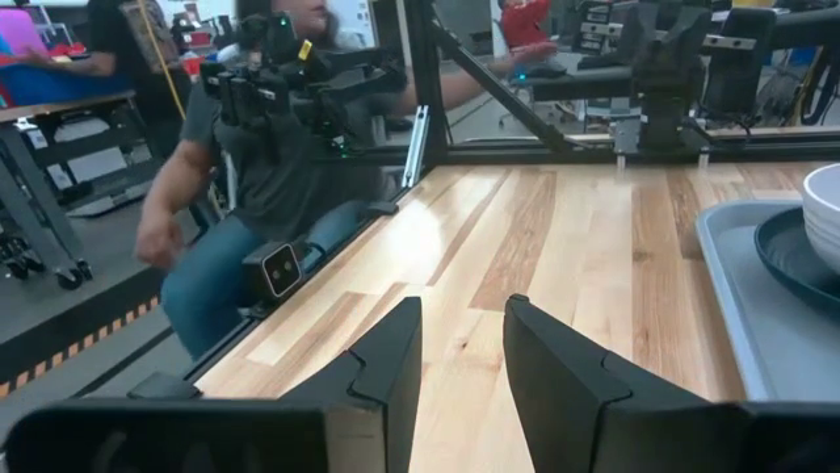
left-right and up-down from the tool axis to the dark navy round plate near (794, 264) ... right: 0.287 meters, down: 0.082 meters
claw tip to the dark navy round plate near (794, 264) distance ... 0.366 meters
